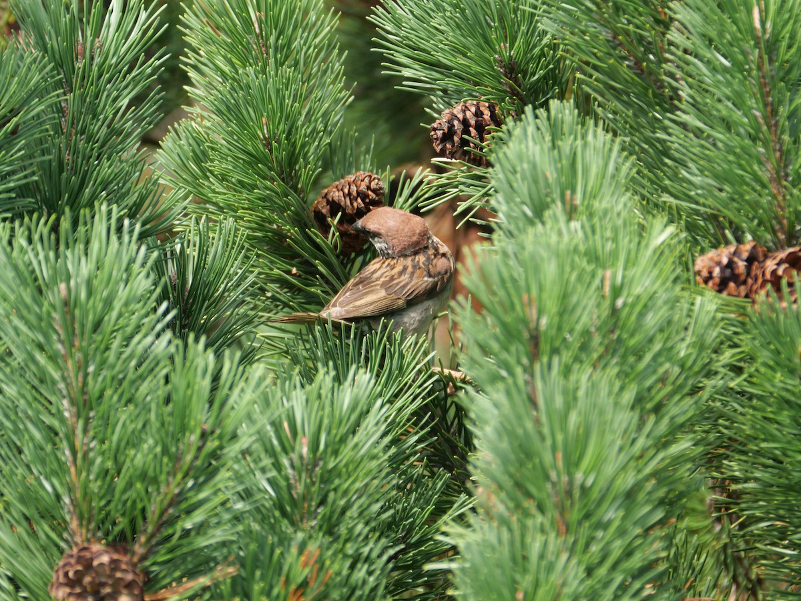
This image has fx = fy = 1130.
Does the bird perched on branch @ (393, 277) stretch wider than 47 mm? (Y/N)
Y.
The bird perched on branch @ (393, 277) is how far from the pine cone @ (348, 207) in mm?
85 mm.
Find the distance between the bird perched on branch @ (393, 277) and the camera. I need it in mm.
591 mm.
